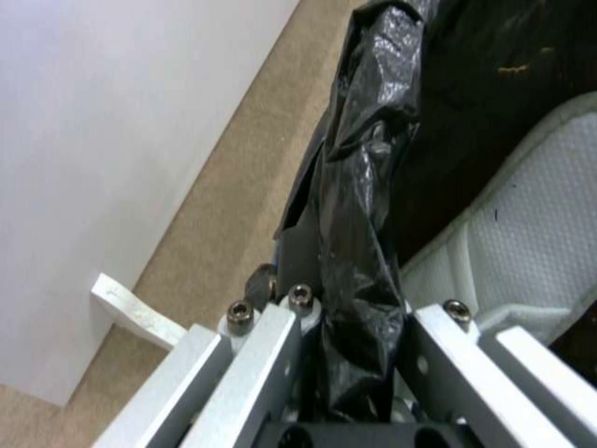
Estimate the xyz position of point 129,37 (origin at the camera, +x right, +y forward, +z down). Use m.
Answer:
(-0.196, 0.359, -0.163)

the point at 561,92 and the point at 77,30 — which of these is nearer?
the point at 561,92

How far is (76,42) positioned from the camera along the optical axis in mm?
299

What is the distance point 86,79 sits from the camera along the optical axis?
319 mm

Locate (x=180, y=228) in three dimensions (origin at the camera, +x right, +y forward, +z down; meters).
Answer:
(-0.216, 0.570, 0.007)

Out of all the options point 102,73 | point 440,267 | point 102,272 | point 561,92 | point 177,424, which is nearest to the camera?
point 177,424

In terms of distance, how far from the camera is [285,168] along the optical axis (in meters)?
0.653

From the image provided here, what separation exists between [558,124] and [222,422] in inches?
8.64

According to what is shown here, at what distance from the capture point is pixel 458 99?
0.572 feet

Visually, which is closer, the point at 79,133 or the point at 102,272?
the point at 79,133

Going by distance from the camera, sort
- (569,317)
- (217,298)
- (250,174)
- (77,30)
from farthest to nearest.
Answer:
(250,174), (217,298), (77,30), (569,317)

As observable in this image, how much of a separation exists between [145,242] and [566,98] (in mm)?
515

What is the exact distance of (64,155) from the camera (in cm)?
31.8

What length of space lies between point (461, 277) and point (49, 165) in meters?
0.387

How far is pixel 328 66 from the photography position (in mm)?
810

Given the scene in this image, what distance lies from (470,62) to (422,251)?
131mm

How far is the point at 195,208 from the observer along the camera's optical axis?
1.940 feet

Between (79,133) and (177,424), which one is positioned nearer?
(177,424)

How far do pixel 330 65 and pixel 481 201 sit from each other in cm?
66.9

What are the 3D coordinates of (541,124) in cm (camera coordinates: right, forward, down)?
(14.9, 18.6, -4.5)

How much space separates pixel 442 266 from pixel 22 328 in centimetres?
41.8

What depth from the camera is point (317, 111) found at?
0.732 meters

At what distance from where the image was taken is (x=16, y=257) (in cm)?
29.7
